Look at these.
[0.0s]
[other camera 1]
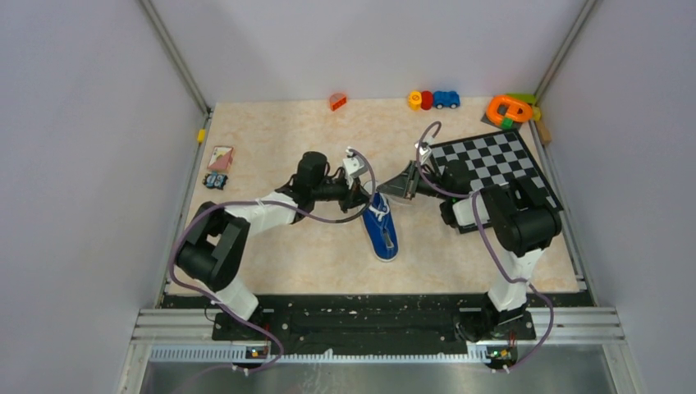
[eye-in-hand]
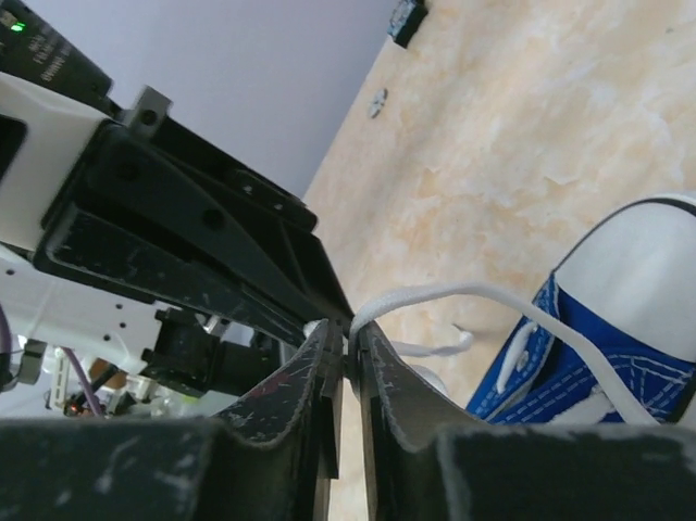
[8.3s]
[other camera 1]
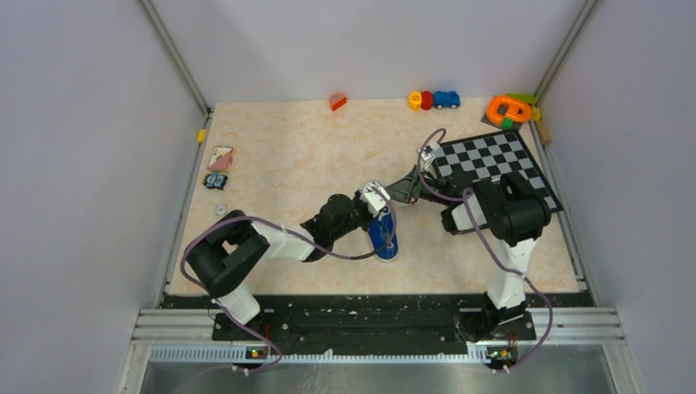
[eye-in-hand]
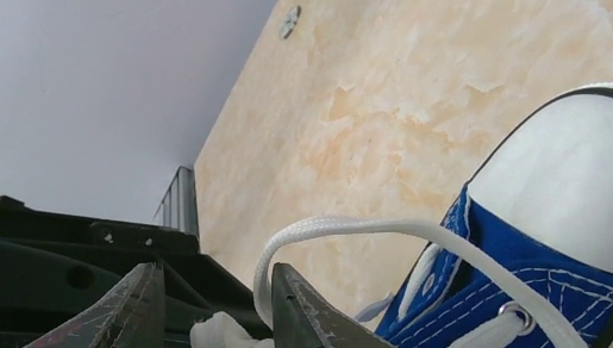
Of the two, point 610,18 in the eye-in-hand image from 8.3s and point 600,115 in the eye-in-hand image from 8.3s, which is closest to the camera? point 600,115 in the eye-in-hand image from 8.3s
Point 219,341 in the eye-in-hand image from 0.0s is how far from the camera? 57.7cm
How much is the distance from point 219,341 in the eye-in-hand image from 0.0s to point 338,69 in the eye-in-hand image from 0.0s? 43.2cm
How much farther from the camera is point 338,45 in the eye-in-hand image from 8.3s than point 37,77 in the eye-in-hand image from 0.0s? 25.0cm
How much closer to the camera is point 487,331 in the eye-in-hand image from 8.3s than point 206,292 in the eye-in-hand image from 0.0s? 2.6cm
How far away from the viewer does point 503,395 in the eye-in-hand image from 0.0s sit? 18.8cm
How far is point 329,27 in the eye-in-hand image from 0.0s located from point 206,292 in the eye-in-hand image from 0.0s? 60.8cm
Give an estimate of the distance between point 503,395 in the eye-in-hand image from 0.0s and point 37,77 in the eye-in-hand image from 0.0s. 23.8cm
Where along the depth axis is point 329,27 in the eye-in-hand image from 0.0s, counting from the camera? 67.6cm
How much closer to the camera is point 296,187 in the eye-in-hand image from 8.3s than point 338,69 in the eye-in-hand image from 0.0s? 28.6cm
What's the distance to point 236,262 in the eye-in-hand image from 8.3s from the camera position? 47.3cm
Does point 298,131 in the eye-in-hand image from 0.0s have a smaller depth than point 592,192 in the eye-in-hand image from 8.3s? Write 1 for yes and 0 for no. 0
